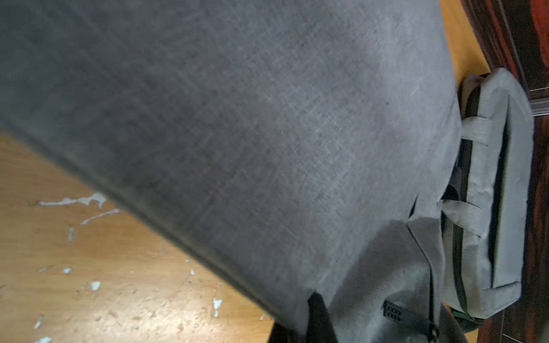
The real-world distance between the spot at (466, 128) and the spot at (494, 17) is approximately 0.24 meters.
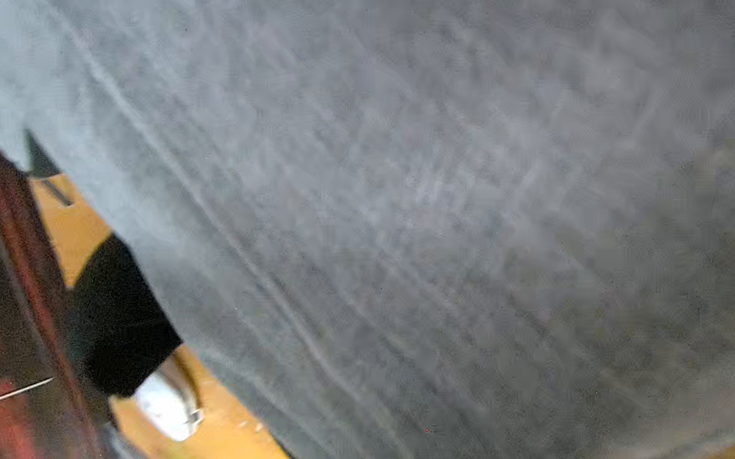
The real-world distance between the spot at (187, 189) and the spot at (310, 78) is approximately 0.03 meters.
